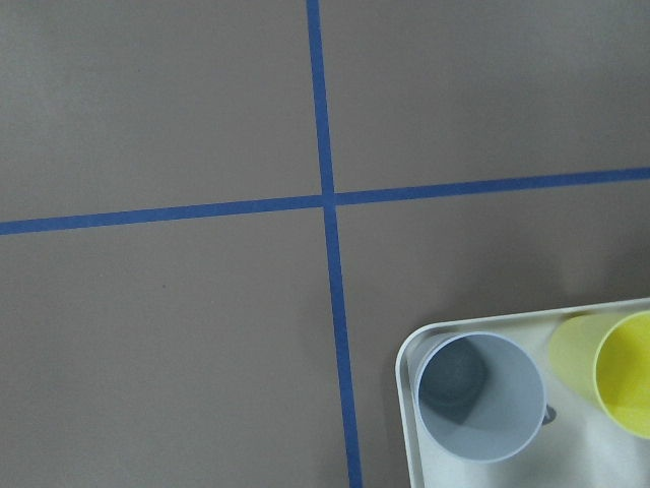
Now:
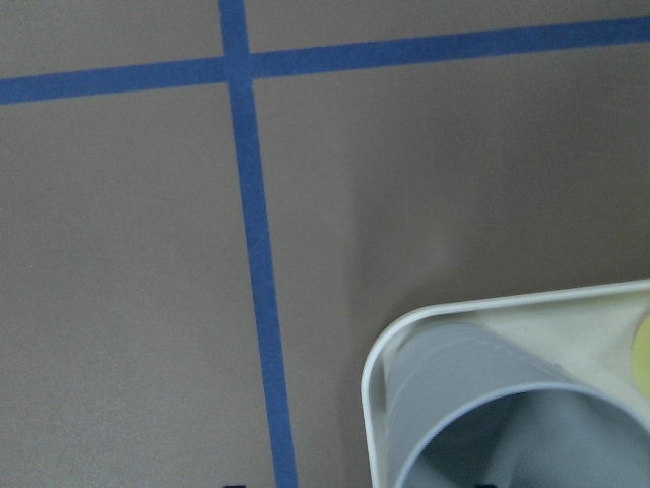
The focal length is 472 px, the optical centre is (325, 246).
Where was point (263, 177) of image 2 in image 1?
[340, 255]
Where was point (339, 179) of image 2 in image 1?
[380, 255]
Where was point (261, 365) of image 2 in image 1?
[337, 361]
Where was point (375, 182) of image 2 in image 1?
[399, 257]
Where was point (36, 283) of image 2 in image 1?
[214, 313]
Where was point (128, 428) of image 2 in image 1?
[258, 401]
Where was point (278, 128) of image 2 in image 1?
[348, 229]
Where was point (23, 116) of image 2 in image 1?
[217, 224]
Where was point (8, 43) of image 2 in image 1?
[213, 189]
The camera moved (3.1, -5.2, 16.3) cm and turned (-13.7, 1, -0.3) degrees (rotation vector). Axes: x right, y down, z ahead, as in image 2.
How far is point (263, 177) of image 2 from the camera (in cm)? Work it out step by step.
In image 1: (340, 255)
Lens distortion: small
Corrected for the turn = (340, 255) rotated by (13.7, -1, 0.3) degrees = (332, 141)
Disparity in x = 332 - 263 = 69 px
Pixels from centre = 332 - 325 = 7 px
Depth = (focal length * move right - pixels from centre * move ahead) / disparity = (472 * 3.1 - 7 * 16.3) / 69 = (1463.2 - 114.1) / 69 = 1349.1 / 69 = 19.6 cm
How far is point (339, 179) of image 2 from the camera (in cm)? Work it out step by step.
In image 1: (380, 255)
Lens distortion: small
Corrected for the turn = (380, 255) rotated by (13.7, -1, 0.3) degrees = (373, 141)
Disparity in y = 141 - 179 = -38 px
Pixels from centre = 141 - 246 = -105 px
Depth = (focal length * move down - pixels from centre * move ahead) / disparity = (472 * (-5.2) - (-105) * 16.3) / (-38) = (-2454.4 - (-1711.5)) / (-38) = -742.9 / (-38) = 19.6 cm
